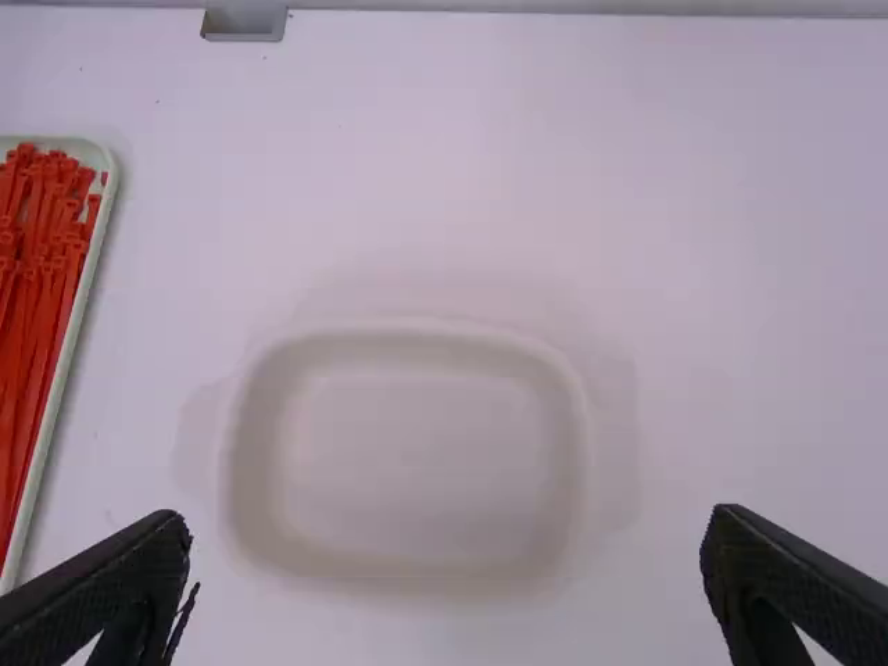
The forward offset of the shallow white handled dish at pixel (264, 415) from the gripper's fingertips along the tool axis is 187 mm.
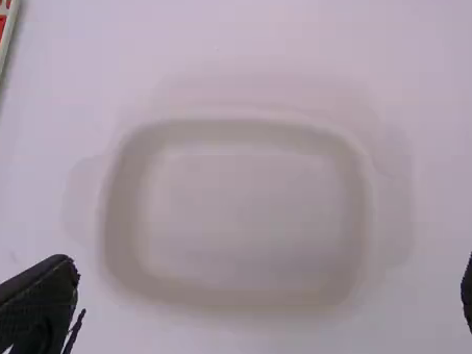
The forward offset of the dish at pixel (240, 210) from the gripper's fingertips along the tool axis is 183 mm.
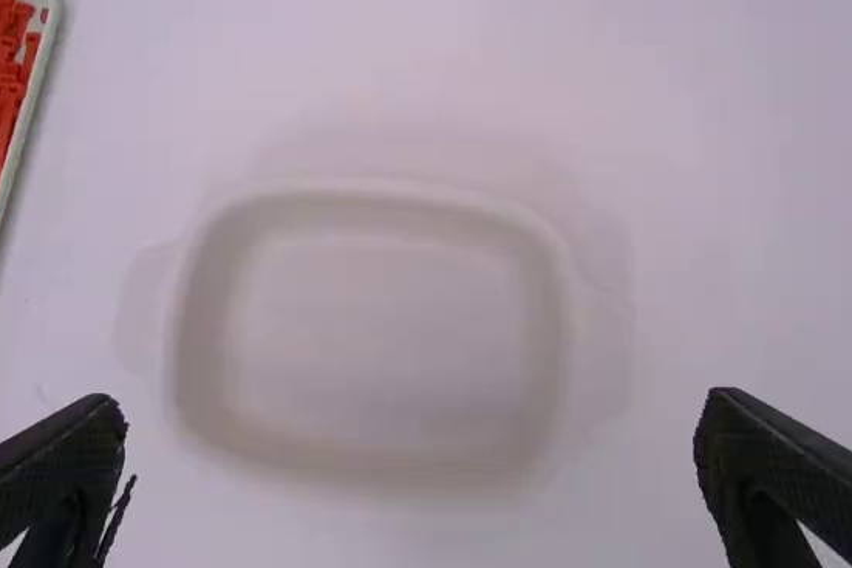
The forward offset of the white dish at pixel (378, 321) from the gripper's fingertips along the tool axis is 187 mm.
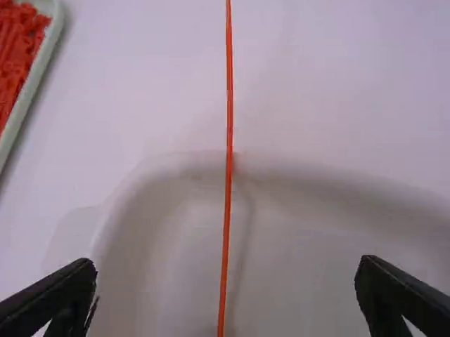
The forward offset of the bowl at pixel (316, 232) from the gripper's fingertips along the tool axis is 54 mm.
